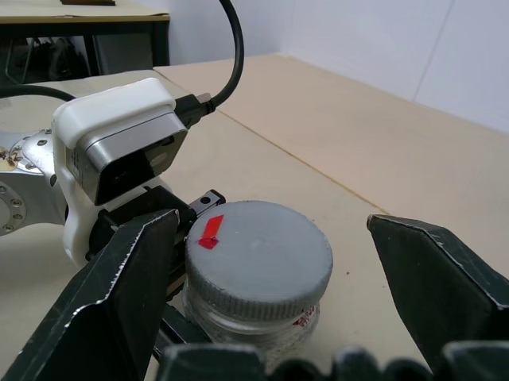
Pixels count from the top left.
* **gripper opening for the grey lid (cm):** 5
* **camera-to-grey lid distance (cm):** 11
